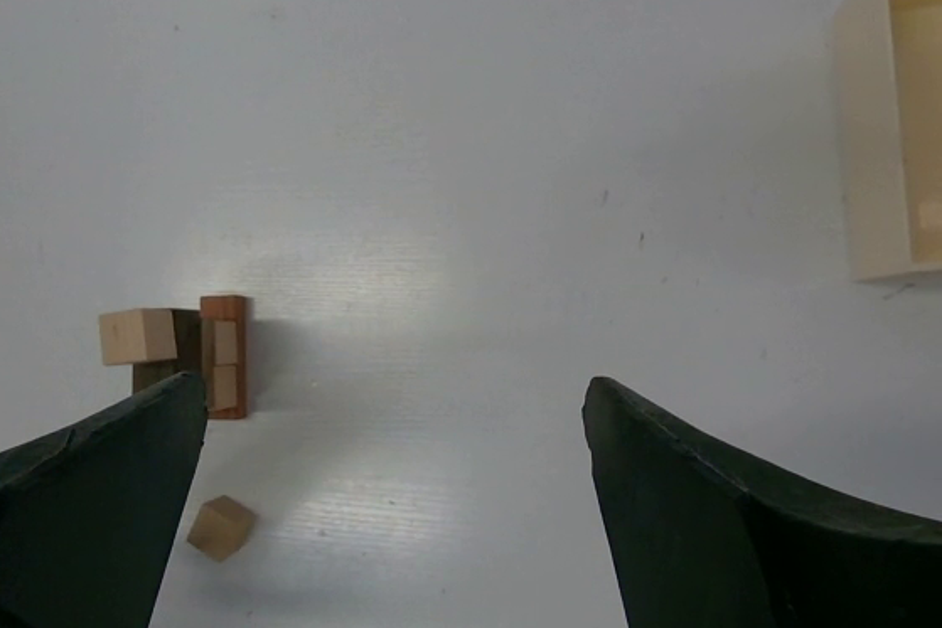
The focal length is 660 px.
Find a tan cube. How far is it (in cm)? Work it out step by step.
Location: (221, 529)
Endpoints: (208, 554), (235, 500)
Apparent size = √((235 - 208)² + (554 - 500)²) = 60 px
Actual size ≈ 4.0 cm
Depth = focal length · actual size / apparent size = 660 · 4.0 / 60 = 44.0 cm
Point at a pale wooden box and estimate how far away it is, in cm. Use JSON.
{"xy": [887, 26], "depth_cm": 34.1}
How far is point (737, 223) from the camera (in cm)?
41.4
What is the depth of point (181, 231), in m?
0.502
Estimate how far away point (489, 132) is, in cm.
45.2
